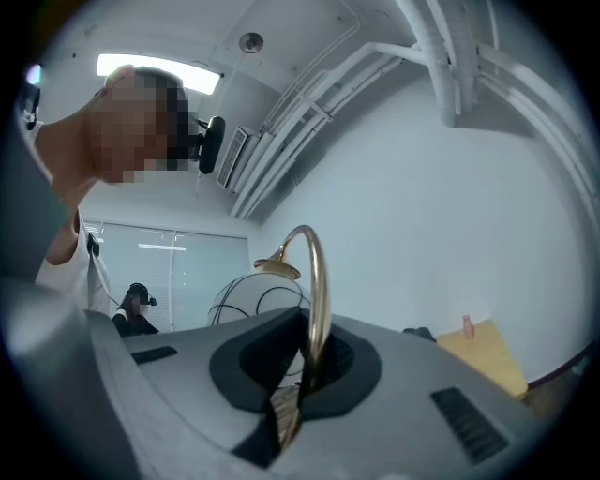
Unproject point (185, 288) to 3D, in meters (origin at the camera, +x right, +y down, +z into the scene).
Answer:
(-1.555, 0.697, 1.531)

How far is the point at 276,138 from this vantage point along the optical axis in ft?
4.44

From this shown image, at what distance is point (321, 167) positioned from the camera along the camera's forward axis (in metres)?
1.60

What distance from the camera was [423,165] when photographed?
780 millimetres

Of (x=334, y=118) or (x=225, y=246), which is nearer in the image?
(x=334, y=118)

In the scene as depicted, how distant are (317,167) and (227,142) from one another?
1.50 m

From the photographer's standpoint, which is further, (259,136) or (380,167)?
(259,136)

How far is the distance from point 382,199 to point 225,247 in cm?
220.8

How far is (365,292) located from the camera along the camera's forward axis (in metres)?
1.04

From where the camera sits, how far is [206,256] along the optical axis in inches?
73.87

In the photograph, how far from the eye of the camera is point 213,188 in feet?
7.81

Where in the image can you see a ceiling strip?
(199, 79)

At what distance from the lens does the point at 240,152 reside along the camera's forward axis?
4.996ft

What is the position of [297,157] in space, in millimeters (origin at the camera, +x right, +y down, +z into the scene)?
(-46, -1247, 2043)

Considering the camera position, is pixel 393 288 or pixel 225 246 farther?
pixel 225 246

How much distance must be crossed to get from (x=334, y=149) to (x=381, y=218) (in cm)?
101.0

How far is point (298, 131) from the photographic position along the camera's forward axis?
1350 millimetres

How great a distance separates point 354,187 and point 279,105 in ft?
4.27
